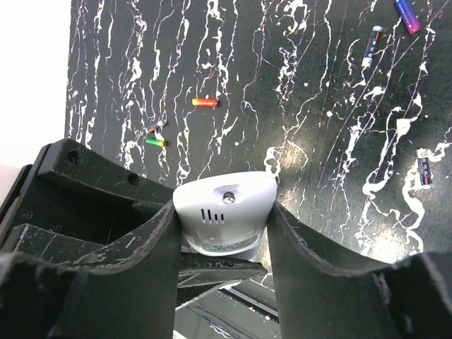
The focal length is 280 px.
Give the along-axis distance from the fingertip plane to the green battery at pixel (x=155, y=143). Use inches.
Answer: 10.7 in from the fingertips.
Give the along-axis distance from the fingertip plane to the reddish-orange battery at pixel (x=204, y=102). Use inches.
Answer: 10.8 in from the fingertips.
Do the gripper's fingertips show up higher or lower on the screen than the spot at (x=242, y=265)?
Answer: In the photo, the gripper's fingertips appear higher than the spot at (x=242, y=265).
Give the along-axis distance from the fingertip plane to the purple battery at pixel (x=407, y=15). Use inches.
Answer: 8.7 in from the fingertips.
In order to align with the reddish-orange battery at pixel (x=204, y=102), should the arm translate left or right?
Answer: Left, as far as I can tell.
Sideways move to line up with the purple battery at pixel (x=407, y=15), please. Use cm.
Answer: Looks like 18.7 cm to the right.
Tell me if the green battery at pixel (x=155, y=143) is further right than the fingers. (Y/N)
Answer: N
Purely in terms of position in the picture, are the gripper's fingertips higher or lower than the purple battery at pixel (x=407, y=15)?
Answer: The gripper's fingertips are lower in the picture.
